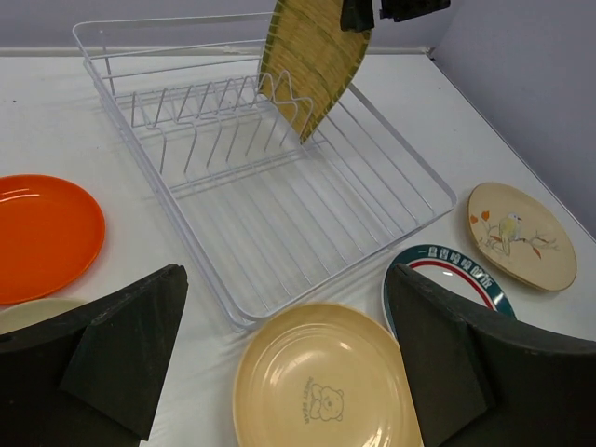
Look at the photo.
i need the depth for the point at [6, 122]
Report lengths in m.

0.445 m

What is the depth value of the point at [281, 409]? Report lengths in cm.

35.6 cm

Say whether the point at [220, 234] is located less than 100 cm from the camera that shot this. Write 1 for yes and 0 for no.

1

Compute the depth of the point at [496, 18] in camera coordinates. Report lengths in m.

0.789 m

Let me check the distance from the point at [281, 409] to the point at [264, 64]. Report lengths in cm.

47.1 cm

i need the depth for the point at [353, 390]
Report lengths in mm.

387 mm

